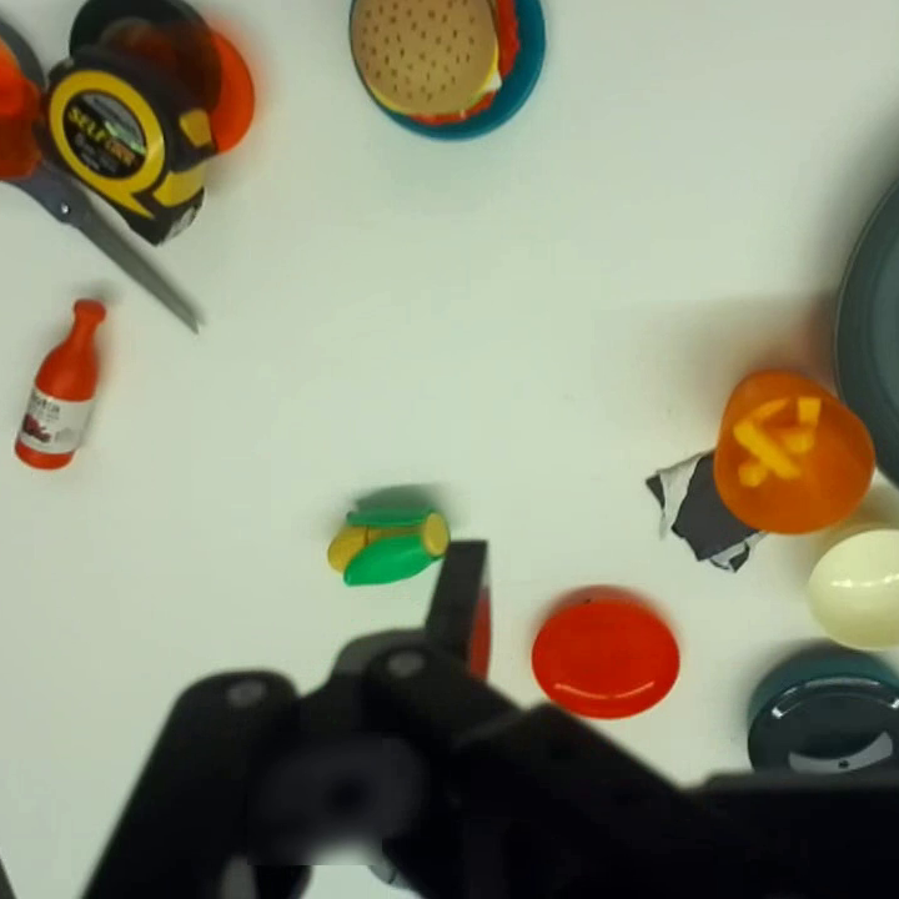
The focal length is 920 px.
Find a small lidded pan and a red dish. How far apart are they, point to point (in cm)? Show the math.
Small lidded pan: at (839, 719), depth ≈ 58.2 cm
Red dish: at (607, 657), depth ≈ 60.7 cm
Offset in the image plane ≈ 15.0 cm
Depth offset = 60.7 − 58.2 = 2.5 cm
Total distance = √(offset in the image plane² + depth offset²) = √(15.0² + 2.5²) = 15.2 cm
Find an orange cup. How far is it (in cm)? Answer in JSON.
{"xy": [813, 498], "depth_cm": 45.7}
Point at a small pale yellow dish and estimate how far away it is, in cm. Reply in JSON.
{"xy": [879, 591], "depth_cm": 57.1}
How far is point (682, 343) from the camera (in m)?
0.517
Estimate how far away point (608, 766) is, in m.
0.089
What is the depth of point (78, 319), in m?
0.537
